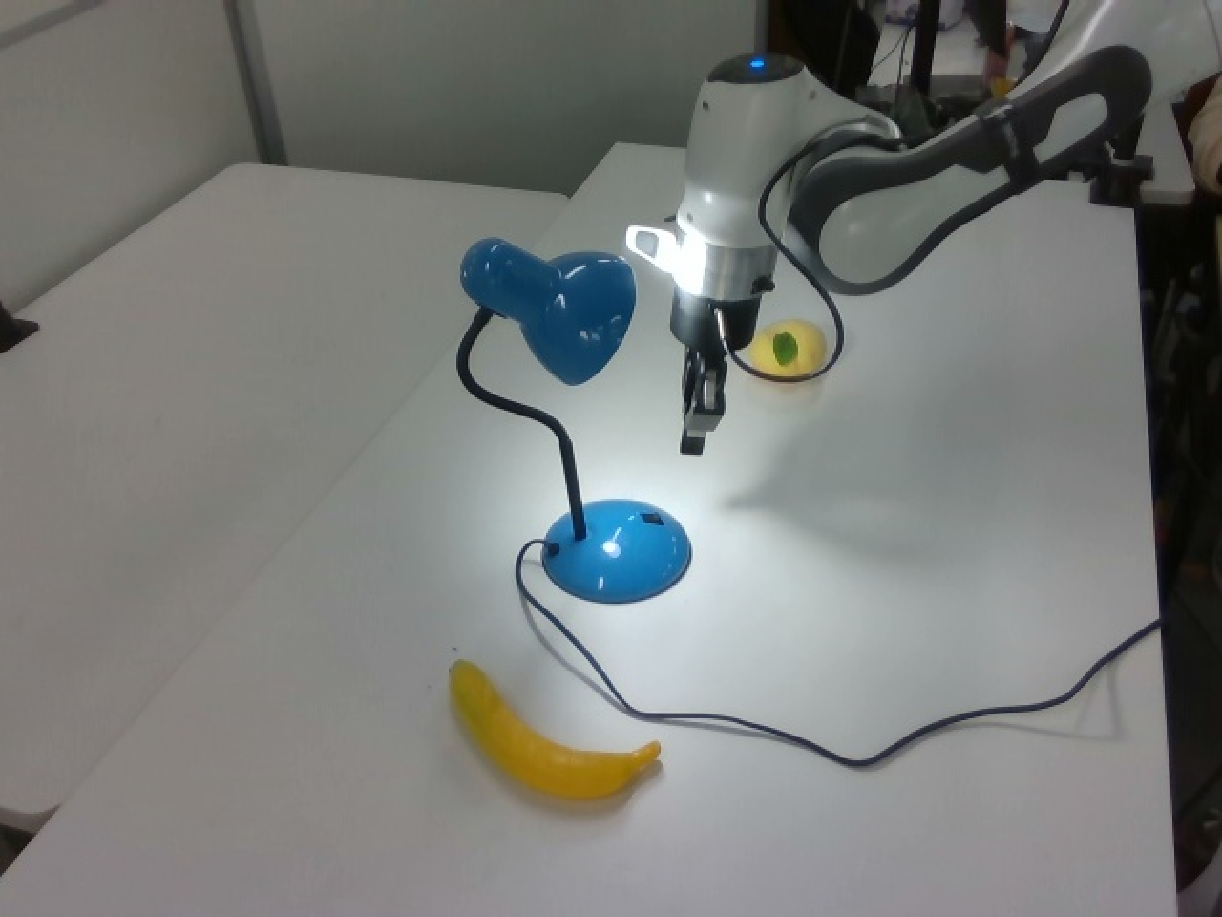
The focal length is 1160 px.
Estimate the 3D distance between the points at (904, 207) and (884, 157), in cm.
4.1
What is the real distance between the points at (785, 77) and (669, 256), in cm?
17.3
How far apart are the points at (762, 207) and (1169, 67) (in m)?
0.293
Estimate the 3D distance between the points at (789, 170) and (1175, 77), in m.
0.270
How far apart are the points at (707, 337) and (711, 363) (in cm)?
2.6
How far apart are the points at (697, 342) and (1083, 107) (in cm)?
34.2
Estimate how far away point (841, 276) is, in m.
0.832
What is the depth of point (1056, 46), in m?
0.792
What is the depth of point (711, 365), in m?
0.986
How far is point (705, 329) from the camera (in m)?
0.967
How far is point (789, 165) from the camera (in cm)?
89.1
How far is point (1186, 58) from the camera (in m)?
0.790
